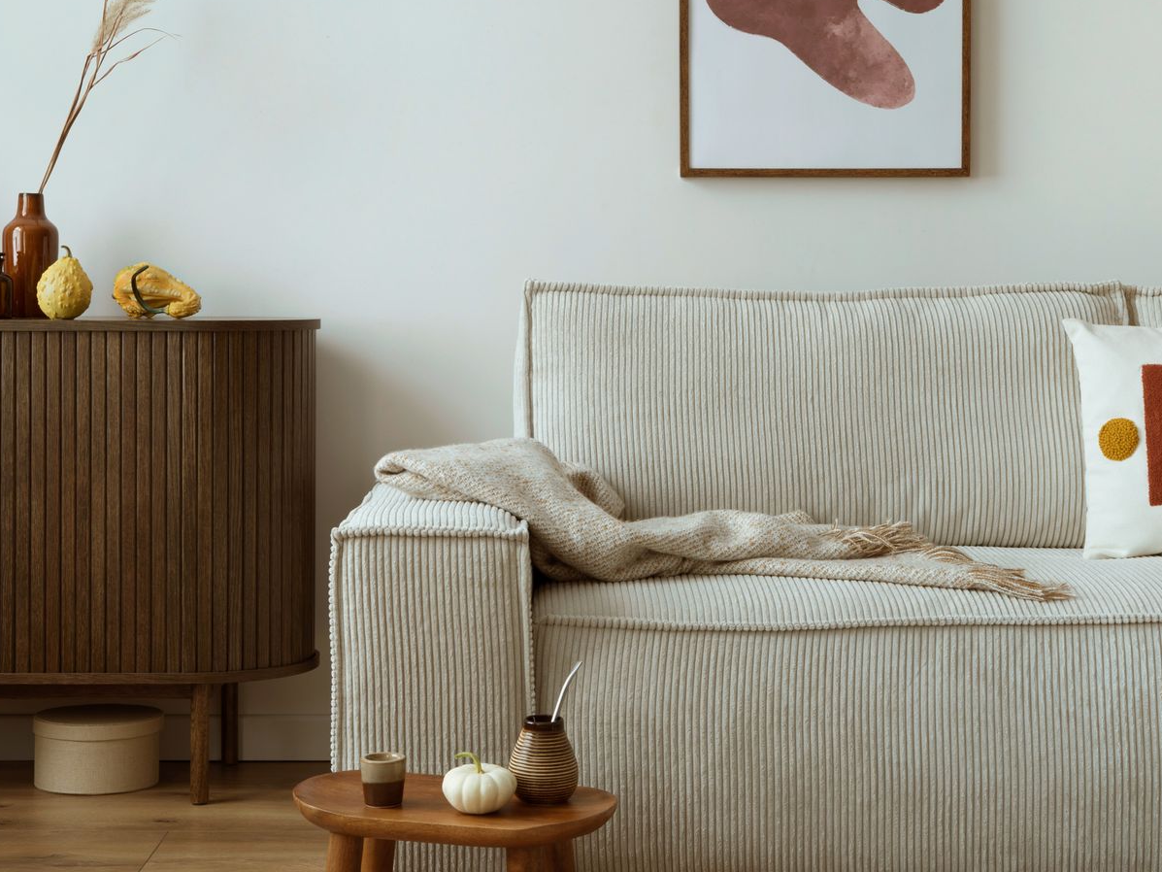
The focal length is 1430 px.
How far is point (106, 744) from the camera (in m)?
2.475
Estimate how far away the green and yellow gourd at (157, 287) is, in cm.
249.0
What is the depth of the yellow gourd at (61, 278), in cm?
246.3
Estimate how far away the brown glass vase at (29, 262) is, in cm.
255.7
